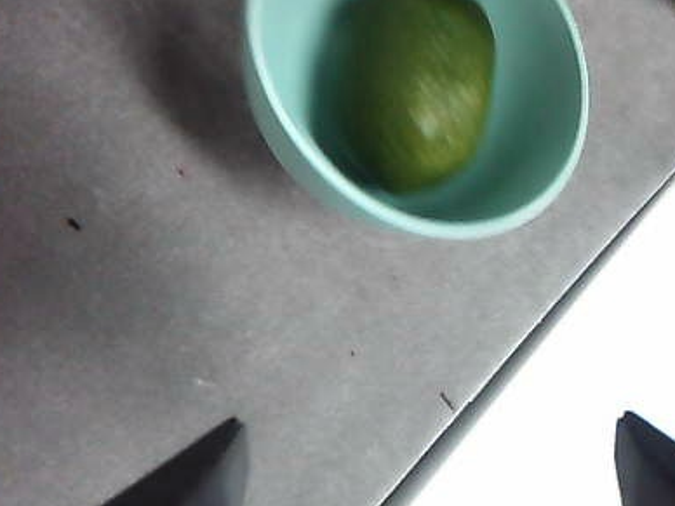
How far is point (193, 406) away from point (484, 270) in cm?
13.7

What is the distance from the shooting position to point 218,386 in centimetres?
29.6

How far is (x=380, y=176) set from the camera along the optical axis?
0.954 ft

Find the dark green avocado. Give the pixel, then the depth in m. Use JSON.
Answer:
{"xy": [418, 82], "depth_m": 0.271}

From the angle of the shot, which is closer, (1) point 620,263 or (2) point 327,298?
(2) point 327,298

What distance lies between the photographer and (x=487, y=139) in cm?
30.3

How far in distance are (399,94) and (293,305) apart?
9.4cm

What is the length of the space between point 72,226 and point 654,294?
26.6cm

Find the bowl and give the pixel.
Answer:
(274, 56)

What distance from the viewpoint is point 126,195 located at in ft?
0.992

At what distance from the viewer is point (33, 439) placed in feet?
0.892

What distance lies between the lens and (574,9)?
0.410m

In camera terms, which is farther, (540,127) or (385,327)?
(385,327)

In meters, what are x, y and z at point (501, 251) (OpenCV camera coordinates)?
(0.075, -0.001, 0.354)

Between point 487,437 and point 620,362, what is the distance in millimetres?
82

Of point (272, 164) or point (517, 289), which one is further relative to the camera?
point (517, 289)

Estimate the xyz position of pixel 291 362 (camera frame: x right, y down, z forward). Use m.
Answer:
(-0.017, 0.042, 0.308)

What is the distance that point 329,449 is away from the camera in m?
0.304

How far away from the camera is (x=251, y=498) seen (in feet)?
0.953
